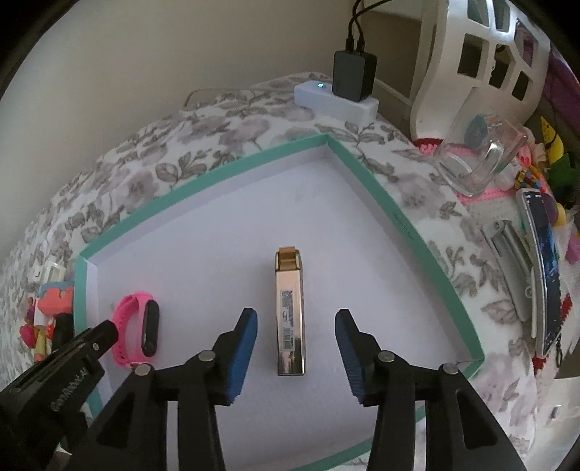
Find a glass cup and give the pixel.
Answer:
(479,159)

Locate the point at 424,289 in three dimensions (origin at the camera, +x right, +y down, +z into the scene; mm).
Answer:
(98, 26, 146)

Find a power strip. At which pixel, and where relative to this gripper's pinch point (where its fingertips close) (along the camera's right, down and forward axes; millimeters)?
(337, 101), offset (55, -232, 103)

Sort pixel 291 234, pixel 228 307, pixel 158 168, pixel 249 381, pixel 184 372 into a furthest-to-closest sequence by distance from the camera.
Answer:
pixel 158 168, pixel 291 234, pixel 228 307, pixel 249 381, pixel 184 372

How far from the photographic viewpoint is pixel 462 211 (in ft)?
0.59

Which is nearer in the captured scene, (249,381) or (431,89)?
(249,381)

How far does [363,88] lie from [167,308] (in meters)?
0.31

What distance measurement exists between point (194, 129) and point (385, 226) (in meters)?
0.29

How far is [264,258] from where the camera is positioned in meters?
0.17

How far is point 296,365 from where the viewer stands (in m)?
0.12

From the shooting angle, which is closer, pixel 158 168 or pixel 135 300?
pixel 135 300

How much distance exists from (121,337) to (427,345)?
246 millimetres

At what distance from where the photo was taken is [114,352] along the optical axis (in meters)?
0.13

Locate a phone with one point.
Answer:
(544, 272)

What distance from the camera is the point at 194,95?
323 mm

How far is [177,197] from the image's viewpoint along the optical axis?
0.18 metres

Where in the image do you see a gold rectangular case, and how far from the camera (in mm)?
[288,275], 138 mm

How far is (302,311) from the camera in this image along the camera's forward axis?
132 mm

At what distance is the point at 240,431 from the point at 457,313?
168 millimetres

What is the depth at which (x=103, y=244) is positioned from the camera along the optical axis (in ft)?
0.55

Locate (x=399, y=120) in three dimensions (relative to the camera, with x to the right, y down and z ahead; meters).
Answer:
(0.187, -0.239, 0.309)
